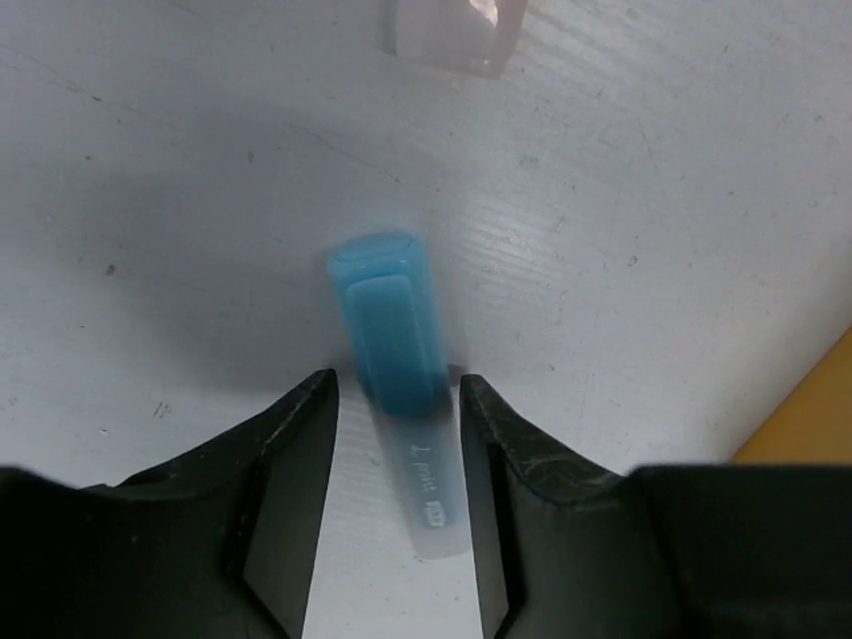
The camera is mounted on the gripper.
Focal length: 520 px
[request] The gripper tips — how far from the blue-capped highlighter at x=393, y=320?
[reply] 3.1 centimeters
